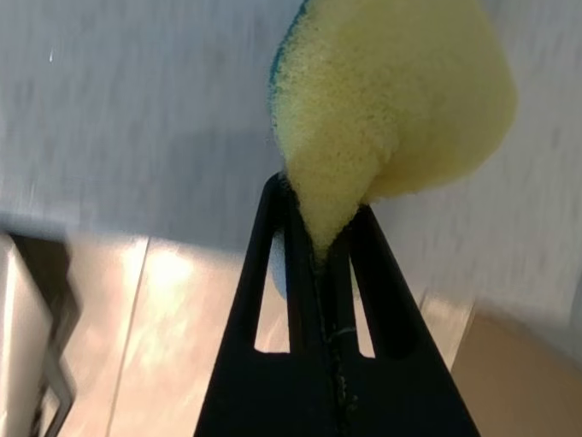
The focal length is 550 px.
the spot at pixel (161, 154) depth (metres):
0.147
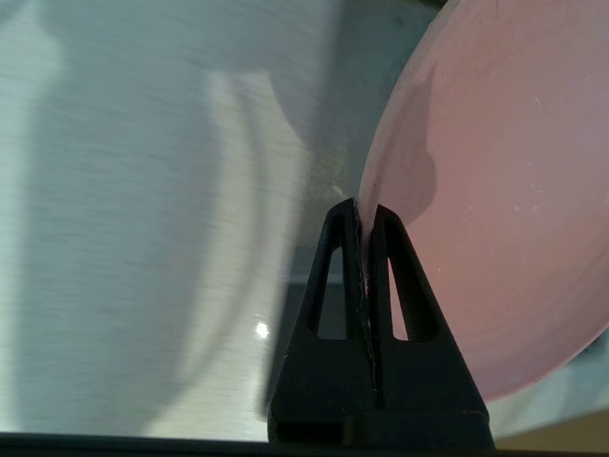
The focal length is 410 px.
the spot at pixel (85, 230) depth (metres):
0.226
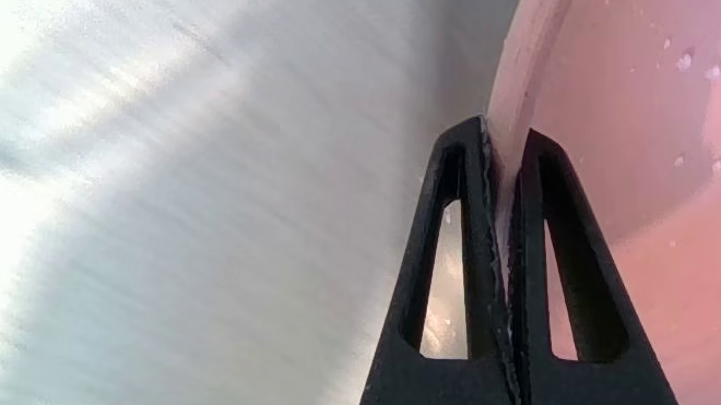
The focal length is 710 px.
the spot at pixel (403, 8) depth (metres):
0.229
